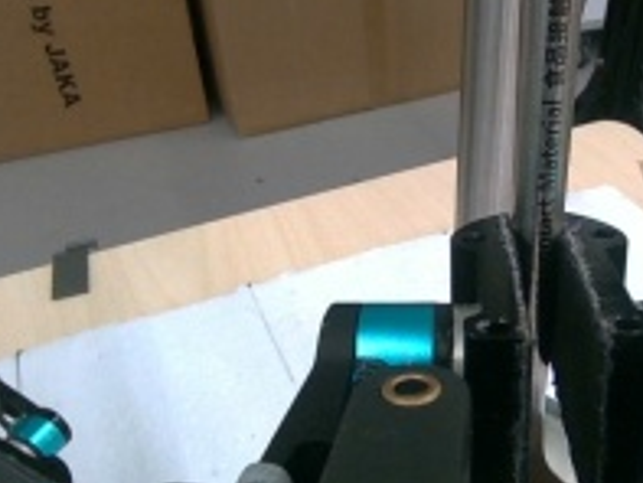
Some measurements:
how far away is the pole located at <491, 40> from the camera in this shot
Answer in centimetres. It's roughly 17.1 cm from the lens.
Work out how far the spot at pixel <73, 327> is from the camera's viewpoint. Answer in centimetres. About 44.0 cm.
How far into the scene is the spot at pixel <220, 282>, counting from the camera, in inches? Approximately 18.1 in.
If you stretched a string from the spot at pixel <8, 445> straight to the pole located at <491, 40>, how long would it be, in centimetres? The distance is about 18.5 cm.
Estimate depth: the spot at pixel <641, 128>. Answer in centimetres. The depth is 131.7 cm.
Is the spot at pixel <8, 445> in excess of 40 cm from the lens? No
